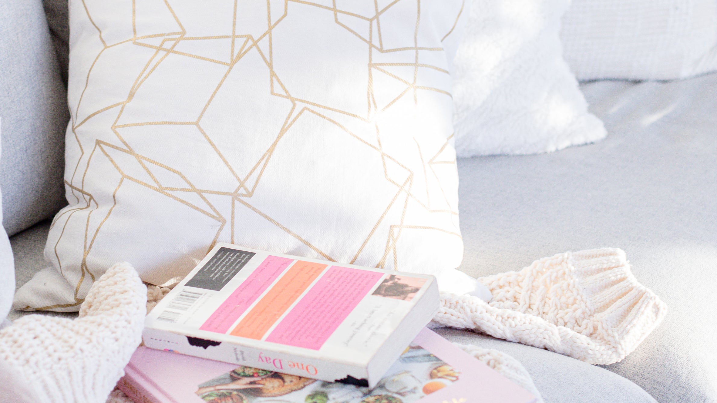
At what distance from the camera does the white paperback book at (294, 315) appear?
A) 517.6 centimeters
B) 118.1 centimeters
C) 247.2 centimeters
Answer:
B
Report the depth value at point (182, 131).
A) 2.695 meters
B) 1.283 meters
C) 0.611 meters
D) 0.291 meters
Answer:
B
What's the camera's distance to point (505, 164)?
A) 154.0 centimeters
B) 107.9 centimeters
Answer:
A
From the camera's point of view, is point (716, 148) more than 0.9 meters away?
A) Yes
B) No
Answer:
A
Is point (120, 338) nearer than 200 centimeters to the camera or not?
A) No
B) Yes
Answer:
B
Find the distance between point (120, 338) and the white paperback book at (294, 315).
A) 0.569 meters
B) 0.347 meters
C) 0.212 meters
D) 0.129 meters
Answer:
D
